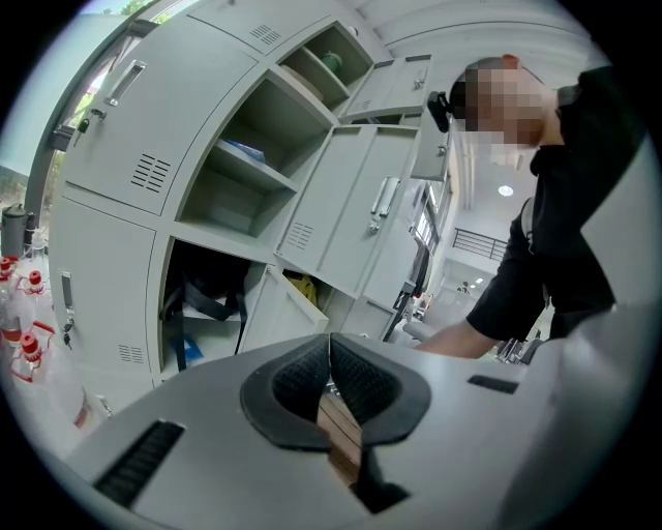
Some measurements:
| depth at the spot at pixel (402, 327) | 1295 millimetres |
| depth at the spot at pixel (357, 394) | 77 millimetres |
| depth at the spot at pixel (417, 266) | 1974 millimetres |
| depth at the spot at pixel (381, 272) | 716 millimetres |
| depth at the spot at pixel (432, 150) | 480 millimetres |
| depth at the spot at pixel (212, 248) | 301 millimetres |
